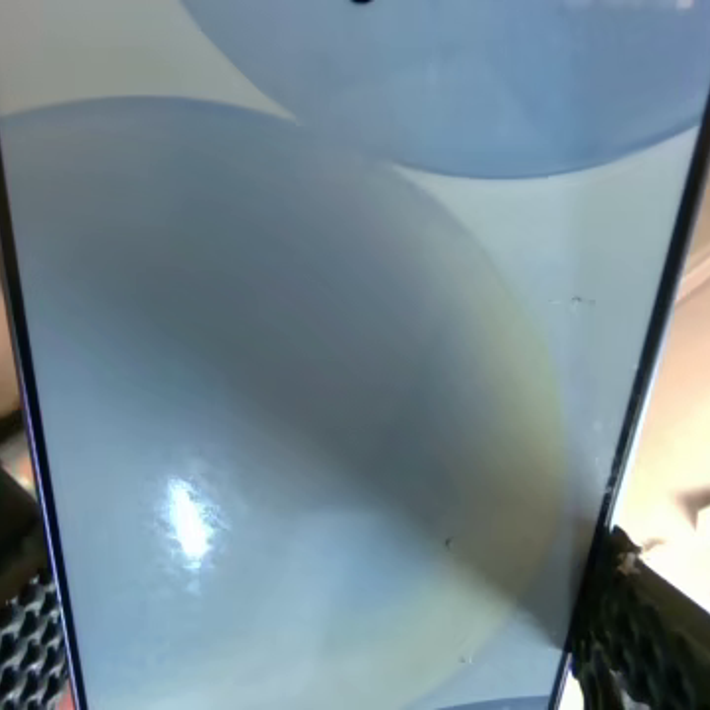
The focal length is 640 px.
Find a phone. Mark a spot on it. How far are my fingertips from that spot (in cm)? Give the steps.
Where the fingertips would meet: at (291, 583), depth ≈ 9.5 cm
Phone: at (346, 198), depth ≈ 7.1 cm
Ahead = object depth - fingertip depth = 7.1 - 9.5 = -2.4 cm
Right of the fingertips ≈ 0.6 cm
Down from the fingertips ≈ -5.1 cm
Straight-line distance = sqrt(ahead^2 + right^2 + down^2) = sqrt((-2.4)^2 + 0.6^2 + (-5.1)^2) = 5.7 cm
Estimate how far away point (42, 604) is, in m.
0.082
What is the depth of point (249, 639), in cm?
9.3
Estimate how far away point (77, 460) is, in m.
0.081
